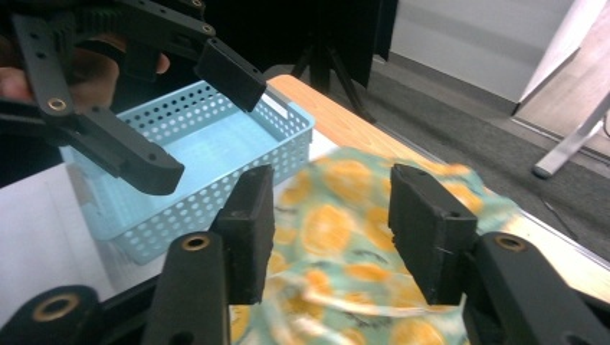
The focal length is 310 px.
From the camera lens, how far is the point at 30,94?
114 mm

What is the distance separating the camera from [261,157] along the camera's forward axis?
1.292 ft

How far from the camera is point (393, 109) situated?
5.250 feet

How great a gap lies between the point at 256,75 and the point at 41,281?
39.8 centimetres

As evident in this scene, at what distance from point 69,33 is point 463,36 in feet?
5.688

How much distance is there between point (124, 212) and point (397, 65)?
1.810 meters

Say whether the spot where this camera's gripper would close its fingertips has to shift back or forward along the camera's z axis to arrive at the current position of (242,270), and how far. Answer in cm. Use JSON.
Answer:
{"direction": "back", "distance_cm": 3.9}

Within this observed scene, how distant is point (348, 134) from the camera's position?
561 millimetres

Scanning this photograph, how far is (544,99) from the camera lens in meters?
1.601

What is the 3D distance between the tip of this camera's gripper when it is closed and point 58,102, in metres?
0.105

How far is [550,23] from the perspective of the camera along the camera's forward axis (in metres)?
1.239

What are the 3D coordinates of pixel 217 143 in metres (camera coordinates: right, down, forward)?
(-0.146, -0.049, 0.528)

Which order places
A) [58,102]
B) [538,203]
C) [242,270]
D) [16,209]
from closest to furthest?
[242,270] → [58,102] → [16,209] → [538,203]

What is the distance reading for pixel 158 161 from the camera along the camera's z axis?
0.395 feet

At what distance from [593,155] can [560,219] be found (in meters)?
0.437

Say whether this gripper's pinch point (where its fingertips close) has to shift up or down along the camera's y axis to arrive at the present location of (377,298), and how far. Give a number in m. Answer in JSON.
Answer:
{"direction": "down", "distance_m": 0.101}

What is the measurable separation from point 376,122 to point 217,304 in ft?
5.112

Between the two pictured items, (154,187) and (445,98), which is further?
(445,98)

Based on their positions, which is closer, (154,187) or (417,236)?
(417,236)

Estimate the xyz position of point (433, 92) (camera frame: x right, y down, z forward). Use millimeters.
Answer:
(695, -428, 1676)

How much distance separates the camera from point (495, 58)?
1.450 metres

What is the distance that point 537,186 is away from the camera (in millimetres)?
1236

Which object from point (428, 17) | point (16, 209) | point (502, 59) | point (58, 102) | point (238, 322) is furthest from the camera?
point (428, 17)

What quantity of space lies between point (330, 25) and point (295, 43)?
0.187m

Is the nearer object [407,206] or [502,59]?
[407,206]

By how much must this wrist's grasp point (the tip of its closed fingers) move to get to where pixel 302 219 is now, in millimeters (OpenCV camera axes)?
(-10, 43, 220)

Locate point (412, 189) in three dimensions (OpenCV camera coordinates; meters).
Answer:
(0.029, 0.005, 0.085)
